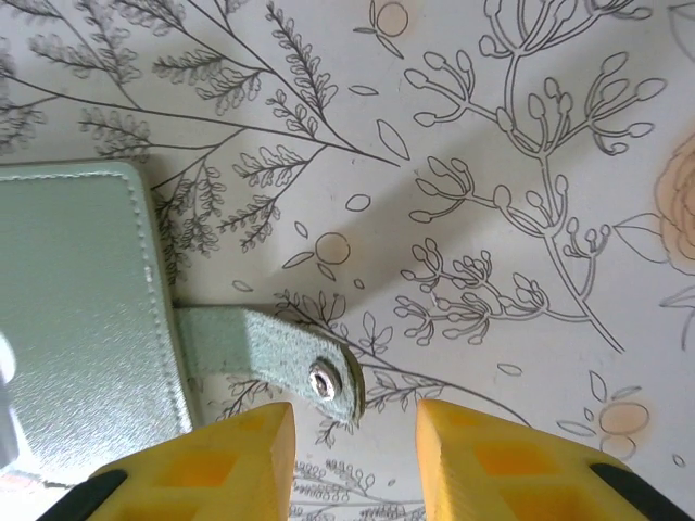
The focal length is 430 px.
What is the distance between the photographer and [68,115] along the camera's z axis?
10.7 centimetres

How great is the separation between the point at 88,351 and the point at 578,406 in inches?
5.52

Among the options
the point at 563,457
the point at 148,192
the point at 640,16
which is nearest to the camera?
the point at 563,457

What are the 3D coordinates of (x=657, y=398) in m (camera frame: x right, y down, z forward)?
(0.084, 0.038, 0.115)

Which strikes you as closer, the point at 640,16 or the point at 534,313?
the point at 640,16

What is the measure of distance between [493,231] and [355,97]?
0.047m

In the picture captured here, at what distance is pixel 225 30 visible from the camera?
0.097 metres

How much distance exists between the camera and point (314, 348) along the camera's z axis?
100mm

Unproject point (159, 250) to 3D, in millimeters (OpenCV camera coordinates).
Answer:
(-52, -3, 115)

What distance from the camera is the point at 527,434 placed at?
72 millimetres

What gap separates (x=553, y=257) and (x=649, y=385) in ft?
0.154

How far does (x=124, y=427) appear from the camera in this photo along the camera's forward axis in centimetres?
12.7

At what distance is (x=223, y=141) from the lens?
0.105 meters

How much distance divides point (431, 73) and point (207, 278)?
78mm

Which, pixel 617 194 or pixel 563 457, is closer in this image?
pixel 563 457

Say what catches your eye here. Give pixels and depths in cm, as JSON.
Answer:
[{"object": "closure strap", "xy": [261, 356], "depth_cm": 11.8}, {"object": "metal snap", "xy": [323, 379], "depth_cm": 9.8}]

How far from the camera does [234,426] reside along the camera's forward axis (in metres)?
0.078

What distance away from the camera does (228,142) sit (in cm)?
10.5
